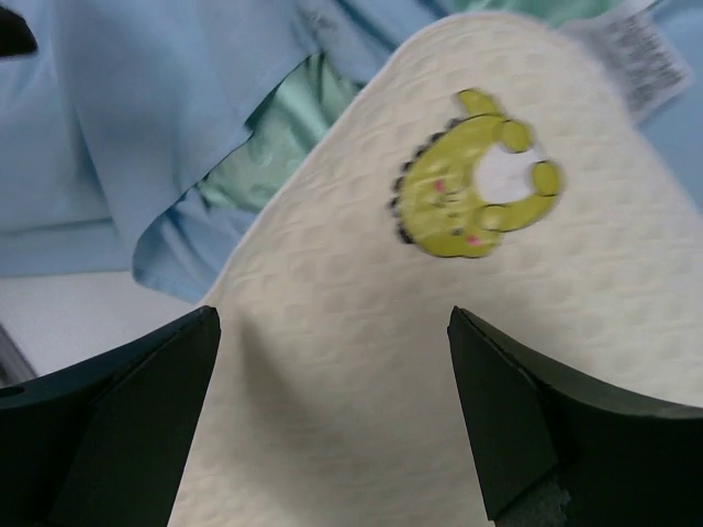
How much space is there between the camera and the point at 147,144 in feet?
0.915

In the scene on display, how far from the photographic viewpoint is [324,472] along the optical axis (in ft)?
0.596

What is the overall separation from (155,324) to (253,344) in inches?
6.92

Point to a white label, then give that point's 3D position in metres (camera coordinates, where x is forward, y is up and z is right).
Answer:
(632,45), at (0.228, 0.121, 0.151)

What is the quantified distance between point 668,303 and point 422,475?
0.372 feet

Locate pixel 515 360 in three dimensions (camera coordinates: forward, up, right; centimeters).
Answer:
(9.7, -2.1, 3.7)

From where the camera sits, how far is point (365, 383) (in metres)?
0.171

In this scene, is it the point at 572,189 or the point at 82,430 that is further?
the point at 572,189

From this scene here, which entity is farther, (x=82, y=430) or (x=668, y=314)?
(x=668, y=314)

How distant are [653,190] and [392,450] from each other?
0.458ft

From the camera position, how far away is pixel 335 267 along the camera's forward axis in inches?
6.51

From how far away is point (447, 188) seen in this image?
154 mm

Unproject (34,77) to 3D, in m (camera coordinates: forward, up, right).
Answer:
(0.325, 0.148, -0.243)

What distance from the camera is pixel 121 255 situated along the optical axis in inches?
12.60

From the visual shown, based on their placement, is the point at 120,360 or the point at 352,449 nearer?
the point at 120,360

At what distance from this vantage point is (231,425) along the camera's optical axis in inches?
7.22

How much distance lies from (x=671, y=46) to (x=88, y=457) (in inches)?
11.87

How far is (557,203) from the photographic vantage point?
14.9cm
